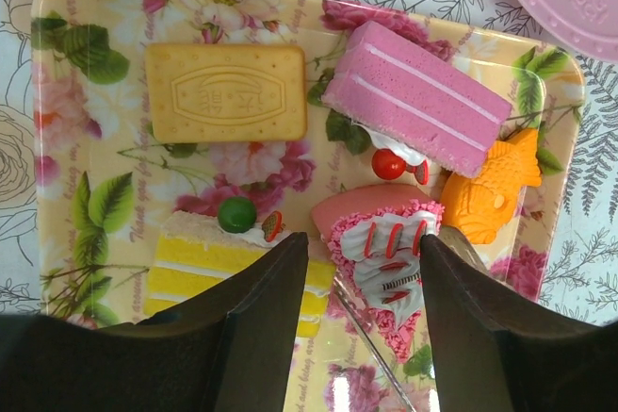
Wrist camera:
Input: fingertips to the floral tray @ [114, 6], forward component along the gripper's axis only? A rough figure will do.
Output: 2 inches.
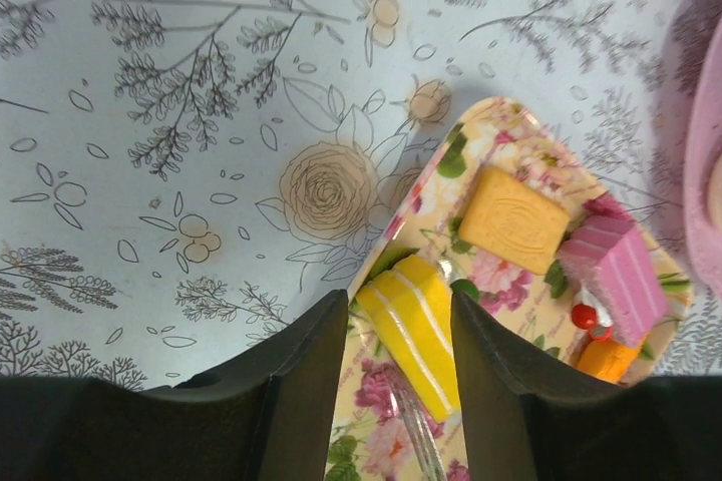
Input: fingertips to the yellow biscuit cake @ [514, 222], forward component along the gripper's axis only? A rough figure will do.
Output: 2 inches.
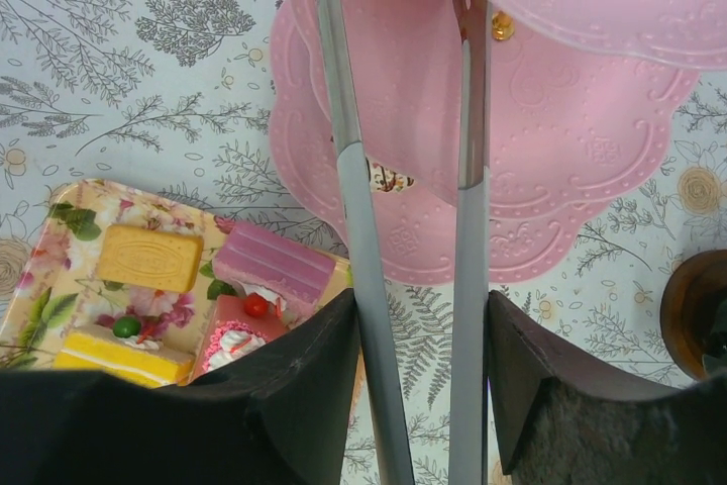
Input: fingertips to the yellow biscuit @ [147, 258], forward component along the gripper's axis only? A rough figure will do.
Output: 3 inches.
